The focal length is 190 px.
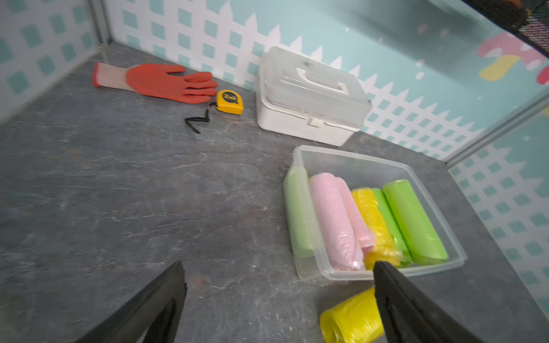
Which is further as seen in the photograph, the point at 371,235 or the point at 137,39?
the point at 137,39

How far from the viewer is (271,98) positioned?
0.400 metres

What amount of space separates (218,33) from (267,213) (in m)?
0.433

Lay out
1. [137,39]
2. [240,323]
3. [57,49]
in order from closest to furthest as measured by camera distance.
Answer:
[240,323]
[57,49]
[137,39]

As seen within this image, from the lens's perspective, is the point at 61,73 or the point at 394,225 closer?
the point at 394,225

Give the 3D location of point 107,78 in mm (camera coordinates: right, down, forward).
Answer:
(-326, -158, 368)

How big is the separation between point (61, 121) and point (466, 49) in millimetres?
895

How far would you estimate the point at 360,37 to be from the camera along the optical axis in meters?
0.488

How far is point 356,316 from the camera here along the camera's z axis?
25.0 cm

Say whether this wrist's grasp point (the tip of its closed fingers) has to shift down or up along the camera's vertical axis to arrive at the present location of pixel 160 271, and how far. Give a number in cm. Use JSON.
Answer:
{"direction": "down", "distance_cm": 7.2}

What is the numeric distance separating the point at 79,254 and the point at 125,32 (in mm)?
502

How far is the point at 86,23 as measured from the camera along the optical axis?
43.3cm

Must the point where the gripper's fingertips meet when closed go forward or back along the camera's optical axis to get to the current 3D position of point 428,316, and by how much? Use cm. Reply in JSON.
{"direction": "back", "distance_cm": 3.5}

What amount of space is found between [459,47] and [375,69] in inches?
8.32

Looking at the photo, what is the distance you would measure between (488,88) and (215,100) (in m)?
0.805

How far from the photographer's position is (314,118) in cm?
44.0

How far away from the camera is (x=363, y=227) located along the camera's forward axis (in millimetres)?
323

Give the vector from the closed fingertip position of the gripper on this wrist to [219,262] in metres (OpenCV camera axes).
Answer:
(-0.081, 0.075, 0.171)

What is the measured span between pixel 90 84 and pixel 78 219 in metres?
0.255

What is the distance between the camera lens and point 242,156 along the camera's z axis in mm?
392

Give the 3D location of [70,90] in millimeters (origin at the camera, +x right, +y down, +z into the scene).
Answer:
(-361, -123, 333)

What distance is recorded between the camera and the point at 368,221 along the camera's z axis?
34.9cm

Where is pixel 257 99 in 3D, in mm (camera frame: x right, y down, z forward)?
(-50, -160, 486)

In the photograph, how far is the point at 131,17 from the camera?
1.488ft

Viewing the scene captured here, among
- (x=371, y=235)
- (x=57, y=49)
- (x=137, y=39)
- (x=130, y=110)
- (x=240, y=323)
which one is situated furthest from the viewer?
(x=137, y=39)

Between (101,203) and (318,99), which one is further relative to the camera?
(318,99)

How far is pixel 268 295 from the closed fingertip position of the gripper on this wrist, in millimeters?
207
